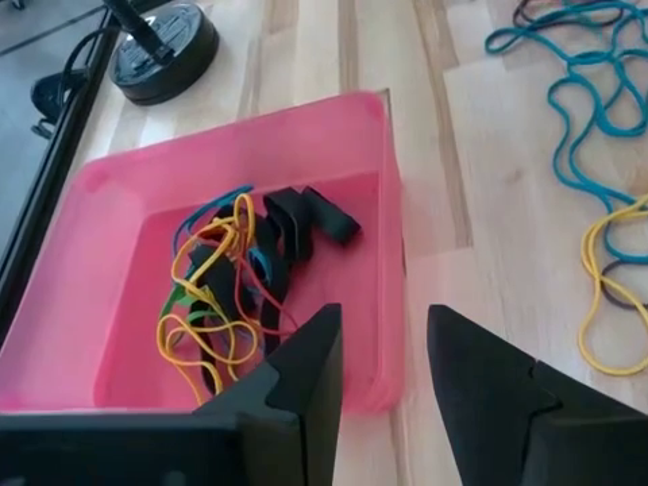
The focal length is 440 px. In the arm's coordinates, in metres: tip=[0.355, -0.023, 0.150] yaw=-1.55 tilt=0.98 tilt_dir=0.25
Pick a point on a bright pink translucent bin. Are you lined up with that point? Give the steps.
Bright pink translucent bin: at (80, 362)
Spot straight below the gripper: (459, 433)
Error right in the picture ~ -0.258 m
Error up in the picture ~ 0.061 m
Picture right, in the arm's axes = (cos(yaw), sin(yaw)) = (cos(-1.55), sin(-1.55)) = (0.021, -1.000)
Picture up, in the arm's axes = (-sin(yaw), cos(yaw)) = (1.000, 0.021)
Move = error right * picture right + error up * picture up = -0.258 * (0.021, -1.000) + 0.061 * (1.000, 0.021) = (0.056, 0.259) m
New position = tip + move = (0.355, -0.023) + (0.056, 0.259) = (0.411, 0.236) m
Length of the move = sqrt(0.056**2 + 0.259**2) = 0.265 m
Lined up (within 0.02 m)? 0.265 >= 0.02, so no
